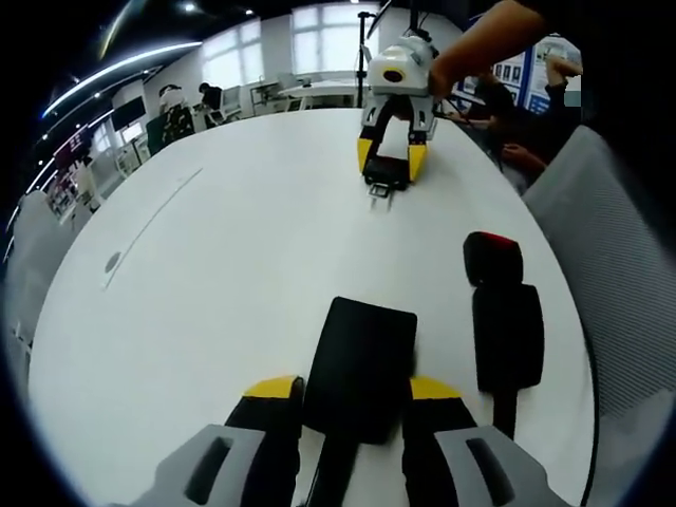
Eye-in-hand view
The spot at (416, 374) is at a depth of 13.0 centimetres.
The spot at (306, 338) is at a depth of 14.7 centimetres.
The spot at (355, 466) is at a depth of 9.4 centimetres.
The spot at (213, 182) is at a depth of 30.4 centimetres.
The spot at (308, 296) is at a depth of 16.9 centimetres.
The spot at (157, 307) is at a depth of 15.9 centimetres.
